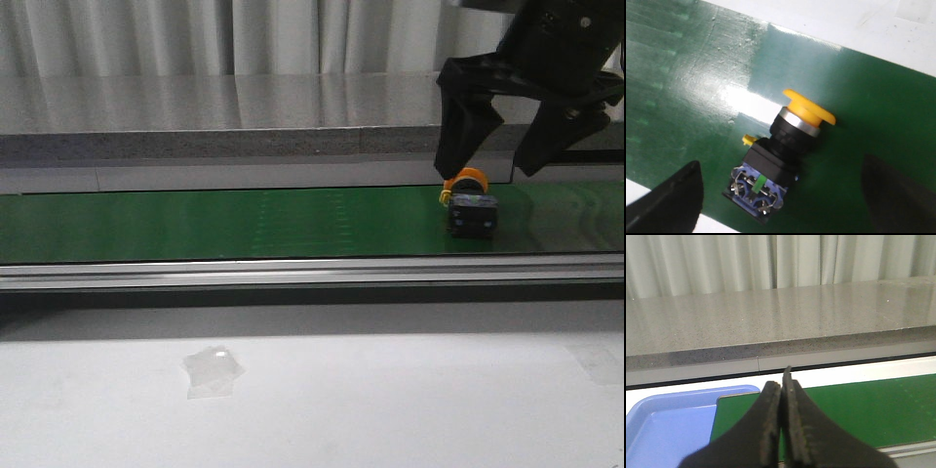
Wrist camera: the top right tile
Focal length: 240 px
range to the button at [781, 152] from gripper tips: 0.029 m
